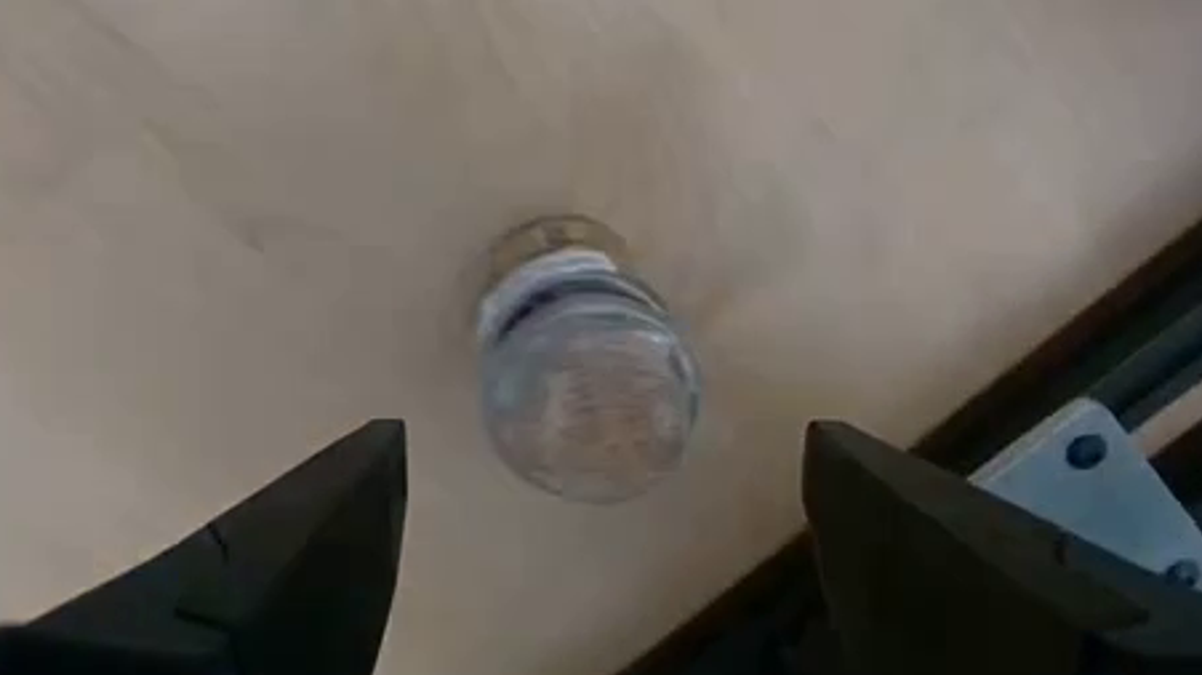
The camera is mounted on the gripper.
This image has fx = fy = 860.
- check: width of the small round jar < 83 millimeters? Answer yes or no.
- yes
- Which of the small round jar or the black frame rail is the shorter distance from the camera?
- the small round jar
